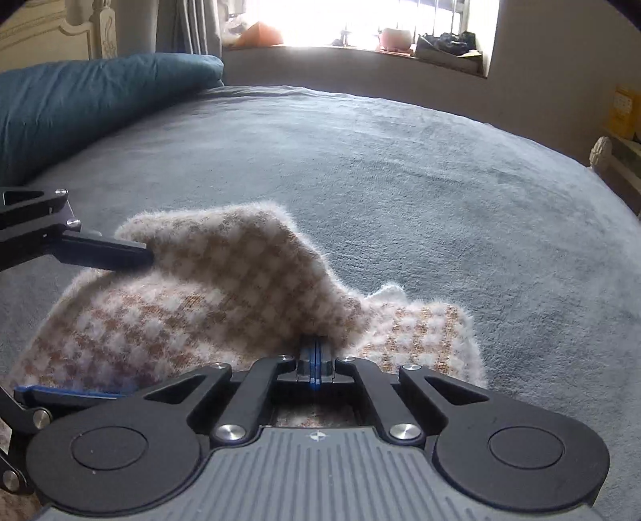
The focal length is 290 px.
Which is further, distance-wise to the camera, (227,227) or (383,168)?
(383,168)

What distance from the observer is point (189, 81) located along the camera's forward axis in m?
0.692

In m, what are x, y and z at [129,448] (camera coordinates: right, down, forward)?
(-0.040, 0.037, 0.046)

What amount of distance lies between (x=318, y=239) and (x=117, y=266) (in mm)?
169

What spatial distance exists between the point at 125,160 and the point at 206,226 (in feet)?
1.443

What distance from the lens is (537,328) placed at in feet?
0.639

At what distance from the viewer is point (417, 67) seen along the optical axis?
1.138 meters

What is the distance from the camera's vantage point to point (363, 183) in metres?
0.345

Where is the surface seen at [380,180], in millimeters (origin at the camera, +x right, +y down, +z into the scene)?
(78, -115, 354)

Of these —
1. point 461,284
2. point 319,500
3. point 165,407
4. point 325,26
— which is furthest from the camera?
point 325,26

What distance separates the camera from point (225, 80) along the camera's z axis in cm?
138.6

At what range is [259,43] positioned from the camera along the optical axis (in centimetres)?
126.7

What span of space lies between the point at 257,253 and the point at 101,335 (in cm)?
9.1

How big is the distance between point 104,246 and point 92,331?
0.045 metres

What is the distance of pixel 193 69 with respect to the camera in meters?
0.681

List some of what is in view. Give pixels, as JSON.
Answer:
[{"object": "checked garment", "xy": [224, 289]}]

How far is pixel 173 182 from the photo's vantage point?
13.43 inches

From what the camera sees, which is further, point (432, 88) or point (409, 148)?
point (432, 88)
